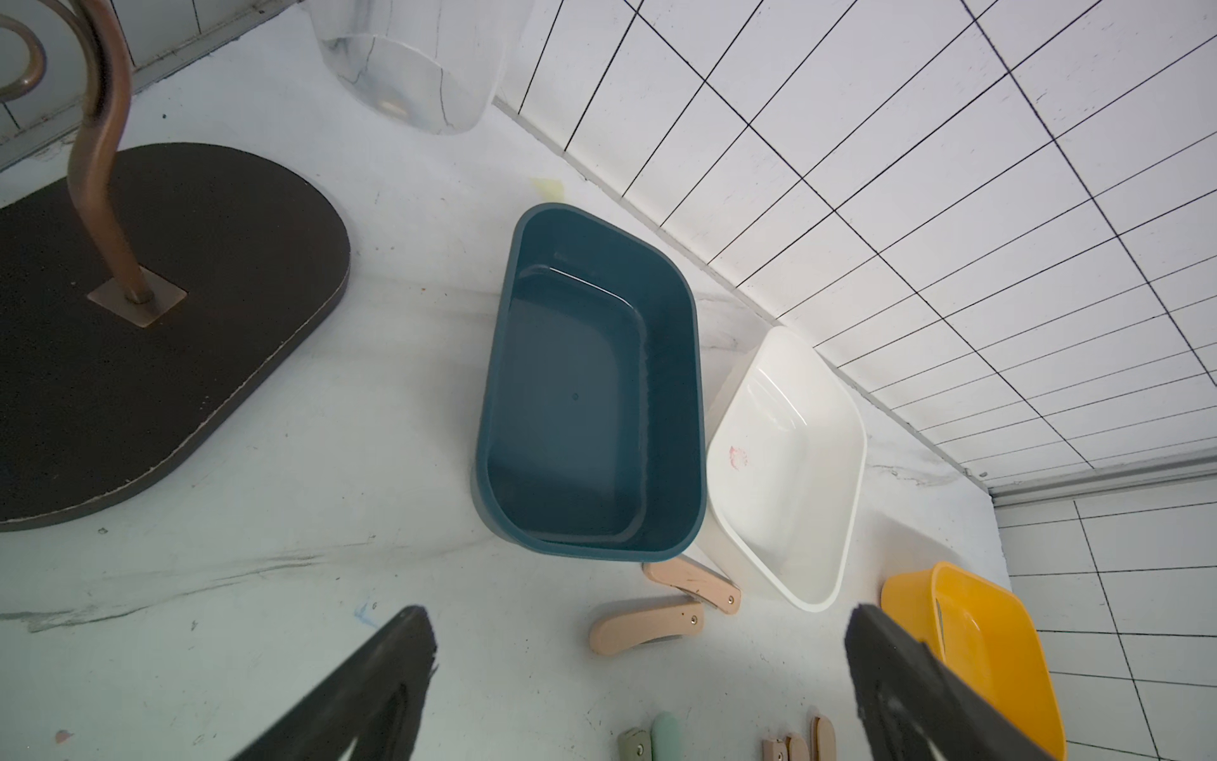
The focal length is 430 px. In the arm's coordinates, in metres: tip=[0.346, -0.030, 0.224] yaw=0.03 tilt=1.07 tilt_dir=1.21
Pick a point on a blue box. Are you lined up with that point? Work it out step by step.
Blue box: pixel (593, 395)
Where the gripper would land, going straight down: (424, 622)
Offset right in the picture ≈ 0.101 m
Offset up in the picture ≈ 0.159 m
Picture right, in the arm's axes = (cos(yaw), sin(yaw)) = (cos(0.03), sin(0.03)) = (1.000, 0.030)
Picture up, in the arm's axes = (-sin(yaw), cos(yaw)) = (-0.030, 1.000)
Move = offset right × picture right + offset up × picture up = 0.101 × (1.000, 0.030) + 0.159 × (-0.030, 1.000) = (0.096, 0.162) m
Goal = tip + move = (0.346, -0.030) + (0.096, 0.162) = (0.442, 0.132) m
Distance to move = √(0.096² + 0.162²) = 0.188 m
Lined up (within 0.02 m)? 0.188 ≥ 0.02, so no
